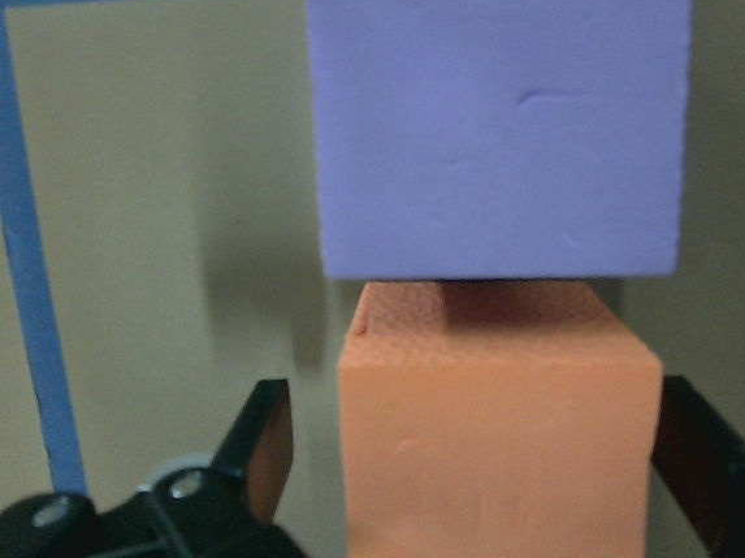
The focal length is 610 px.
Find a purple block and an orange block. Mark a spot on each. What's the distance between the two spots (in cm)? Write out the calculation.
Purple block: pixel (501, 103), depth ≈ 10.1 cm
Orange block: pixel (494, 427), depth ≈ 11.0 cm
Gap across the image ≈ 5.7 cm
Depth gap = 11.0 - 10.1 = 0.9 cm
Distance = sqrt(gap across the image^2 + depth gap^2) = sqrt(5.7^2 + 0.9^2) = 5.8 cm
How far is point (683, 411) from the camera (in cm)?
12.5
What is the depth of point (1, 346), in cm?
17.3
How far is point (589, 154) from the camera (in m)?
0.103
